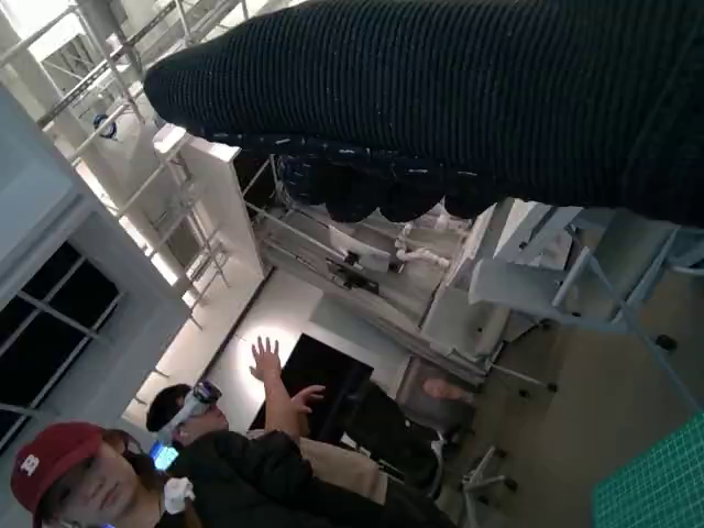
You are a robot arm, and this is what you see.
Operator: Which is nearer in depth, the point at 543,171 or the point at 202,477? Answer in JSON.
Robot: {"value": "point at 543,171"}
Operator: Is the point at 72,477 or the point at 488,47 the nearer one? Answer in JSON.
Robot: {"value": "point at 488,47"}
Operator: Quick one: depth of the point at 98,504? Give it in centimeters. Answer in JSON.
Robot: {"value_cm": 73.4}
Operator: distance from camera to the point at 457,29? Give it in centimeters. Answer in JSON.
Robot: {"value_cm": 6.8}
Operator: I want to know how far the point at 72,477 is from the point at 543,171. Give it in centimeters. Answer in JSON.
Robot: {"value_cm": 90.3}
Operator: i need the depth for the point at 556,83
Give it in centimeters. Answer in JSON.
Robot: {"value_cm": 6.4}
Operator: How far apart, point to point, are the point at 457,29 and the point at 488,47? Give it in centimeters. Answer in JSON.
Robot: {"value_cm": 0.6}
